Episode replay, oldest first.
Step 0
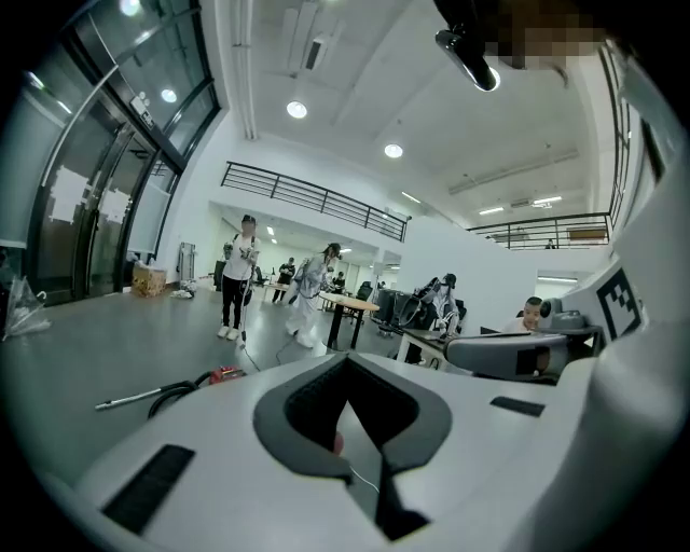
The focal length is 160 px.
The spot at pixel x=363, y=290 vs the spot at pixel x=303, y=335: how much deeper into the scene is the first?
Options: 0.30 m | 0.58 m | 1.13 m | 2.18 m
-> 2.18 m
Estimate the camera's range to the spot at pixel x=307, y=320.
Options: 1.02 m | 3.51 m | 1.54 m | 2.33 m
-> 2.33 m
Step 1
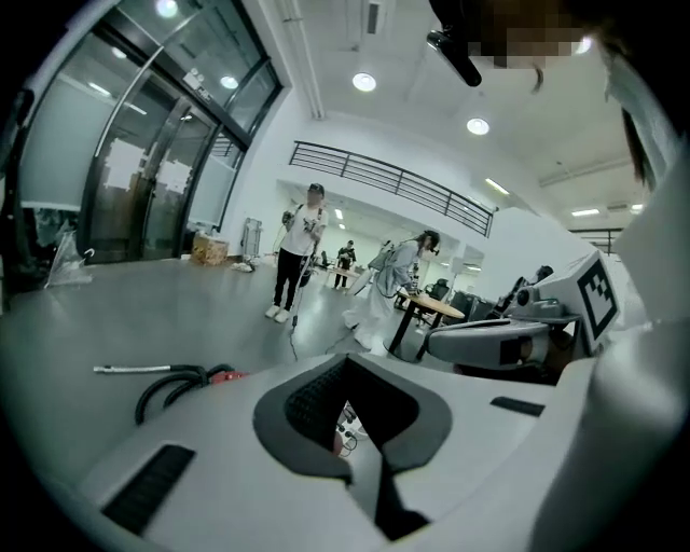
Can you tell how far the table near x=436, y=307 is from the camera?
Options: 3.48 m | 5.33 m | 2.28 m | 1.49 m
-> 1.49 m
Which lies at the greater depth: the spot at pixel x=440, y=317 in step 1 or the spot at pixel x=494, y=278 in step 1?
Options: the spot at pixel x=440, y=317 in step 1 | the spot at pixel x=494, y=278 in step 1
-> the spot at pixel x=494, y=278 in step 1
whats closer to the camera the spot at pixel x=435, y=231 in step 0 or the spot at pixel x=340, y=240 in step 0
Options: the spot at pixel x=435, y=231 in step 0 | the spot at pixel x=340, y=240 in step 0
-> the spot at pixel x=435, y=231 in step 0
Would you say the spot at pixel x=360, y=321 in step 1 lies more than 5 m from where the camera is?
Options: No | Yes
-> No
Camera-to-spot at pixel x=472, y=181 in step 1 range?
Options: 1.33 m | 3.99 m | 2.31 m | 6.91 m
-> 3.99 m
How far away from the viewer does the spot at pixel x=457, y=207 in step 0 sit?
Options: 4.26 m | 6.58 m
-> 6.58 m
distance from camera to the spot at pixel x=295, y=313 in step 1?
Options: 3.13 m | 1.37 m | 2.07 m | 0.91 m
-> 2.07 m
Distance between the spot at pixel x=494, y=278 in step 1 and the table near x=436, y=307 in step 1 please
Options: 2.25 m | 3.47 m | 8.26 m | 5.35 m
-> 3.47 m
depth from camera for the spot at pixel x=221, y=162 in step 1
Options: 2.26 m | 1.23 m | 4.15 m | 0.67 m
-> 2.26 m
